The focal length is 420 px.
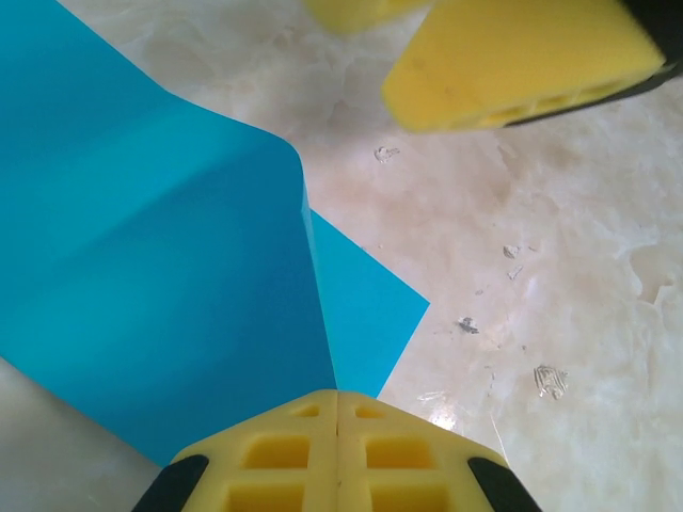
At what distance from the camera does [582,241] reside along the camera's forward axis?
8.38 inches

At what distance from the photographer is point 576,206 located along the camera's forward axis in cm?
22.3

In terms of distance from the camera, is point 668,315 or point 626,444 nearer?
point 626,444

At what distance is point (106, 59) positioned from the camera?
0.147 meters

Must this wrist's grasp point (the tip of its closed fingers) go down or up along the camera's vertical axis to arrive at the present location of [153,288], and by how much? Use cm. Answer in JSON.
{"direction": "up", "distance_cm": 2.6}

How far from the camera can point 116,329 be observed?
0.115 m

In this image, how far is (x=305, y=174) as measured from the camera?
161 millimetres

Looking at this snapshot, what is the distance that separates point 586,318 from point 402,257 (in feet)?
0.319

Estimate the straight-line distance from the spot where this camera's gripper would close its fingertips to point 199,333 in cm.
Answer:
5.2

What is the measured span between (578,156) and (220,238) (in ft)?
0.707

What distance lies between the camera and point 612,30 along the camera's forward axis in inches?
3.31

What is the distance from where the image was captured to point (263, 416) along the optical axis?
0.078m

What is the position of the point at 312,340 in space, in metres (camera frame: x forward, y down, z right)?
(0.135, 0.026, -0.007)

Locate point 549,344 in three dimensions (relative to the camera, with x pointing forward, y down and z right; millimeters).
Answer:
(176, 36, 90)

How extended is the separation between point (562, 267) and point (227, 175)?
159 millimetres

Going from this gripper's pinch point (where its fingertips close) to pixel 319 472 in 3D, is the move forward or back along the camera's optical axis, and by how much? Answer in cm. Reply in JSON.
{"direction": "back", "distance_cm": 3.3}

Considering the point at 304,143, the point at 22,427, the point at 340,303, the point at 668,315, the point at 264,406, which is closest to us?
the point at 22,427

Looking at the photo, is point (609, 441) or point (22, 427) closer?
point (22, 427)

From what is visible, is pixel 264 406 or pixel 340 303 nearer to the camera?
pixel 264 406

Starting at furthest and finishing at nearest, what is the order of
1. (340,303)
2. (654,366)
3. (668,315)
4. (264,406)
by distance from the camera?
(668,315), (654,366), (340,303), (264,406)

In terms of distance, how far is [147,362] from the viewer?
0.115m

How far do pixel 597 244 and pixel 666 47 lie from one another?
0.157 m

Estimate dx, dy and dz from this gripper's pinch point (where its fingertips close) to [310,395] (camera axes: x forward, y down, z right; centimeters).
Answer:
(-0.6, -0.6, -0.6)

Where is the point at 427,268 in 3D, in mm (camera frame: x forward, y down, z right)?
(167, 3, 37)

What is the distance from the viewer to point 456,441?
0.227ft

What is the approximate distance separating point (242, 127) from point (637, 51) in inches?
4.78

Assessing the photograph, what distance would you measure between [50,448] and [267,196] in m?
0.095
